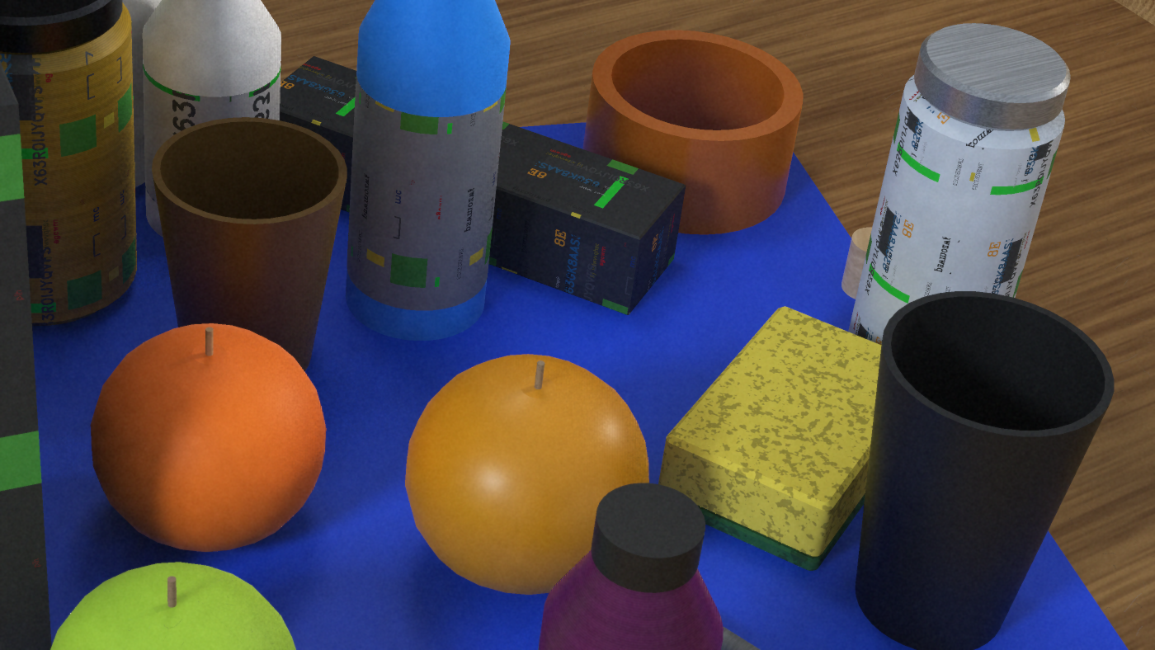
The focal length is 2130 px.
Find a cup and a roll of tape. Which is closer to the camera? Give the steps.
Cup: at (244, 254), depth ≈ 75.3 cm
Roll of tape: at (700, 98), depth ≈ 97.5 cm
Compare the depths: 75.3 < 97.5
Closer to the camera: cup
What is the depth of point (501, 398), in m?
0.70
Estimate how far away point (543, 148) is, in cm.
88.8
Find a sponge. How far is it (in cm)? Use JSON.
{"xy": [781, 439], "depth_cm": 76.4}
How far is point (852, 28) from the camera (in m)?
1.08
